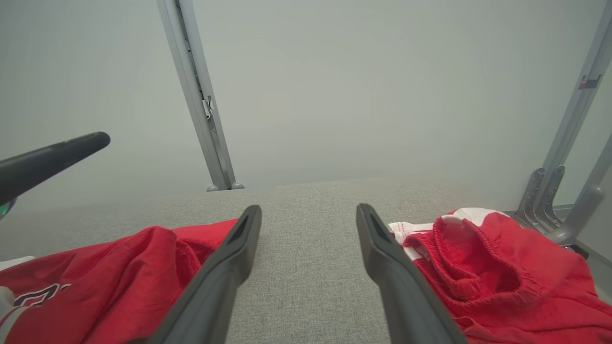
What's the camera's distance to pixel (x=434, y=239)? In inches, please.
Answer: 9.2 inches
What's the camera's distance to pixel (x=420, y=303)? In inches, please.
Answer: 2.4 inches
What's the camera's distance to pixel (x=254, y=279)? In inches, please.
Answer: 9.5 inches
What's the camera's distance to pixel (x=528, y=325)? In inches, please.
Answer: 6.3 inches
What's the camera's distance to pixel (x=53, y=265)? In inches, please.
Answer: 8.9 inches
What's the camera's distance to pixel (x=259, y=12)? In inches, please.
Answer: 21.0 inches
